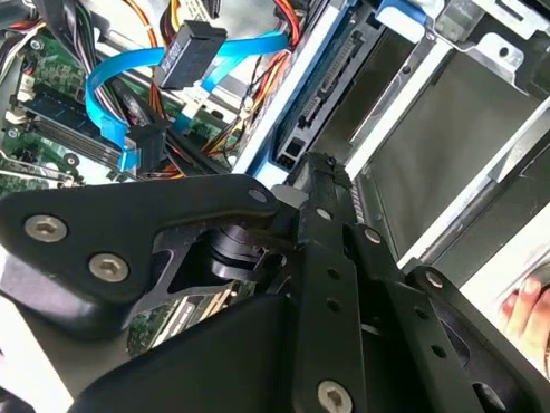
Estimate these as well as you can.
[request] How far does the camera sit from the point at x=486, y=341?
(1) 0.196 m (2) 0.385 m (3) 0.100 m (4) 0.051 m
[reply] (3) 0.100 m
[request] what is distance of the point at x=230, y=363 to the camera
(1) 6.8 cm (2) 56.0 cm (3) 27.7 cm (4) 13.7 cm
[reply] (1) 6.8 cm
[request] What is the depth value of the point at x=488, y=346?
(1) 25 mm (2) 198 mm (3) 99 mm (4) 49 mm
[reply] (3) 99 mm
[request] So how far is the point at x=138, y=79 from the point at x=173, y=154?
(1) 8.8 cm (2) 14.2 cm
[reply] (1) 8.8 cm
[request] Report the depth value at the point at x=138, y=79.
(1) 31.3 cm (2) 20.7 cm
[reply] (1) 31.3 cm
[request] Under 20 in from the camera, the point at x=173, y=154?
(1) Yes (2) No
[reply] (1) Yes
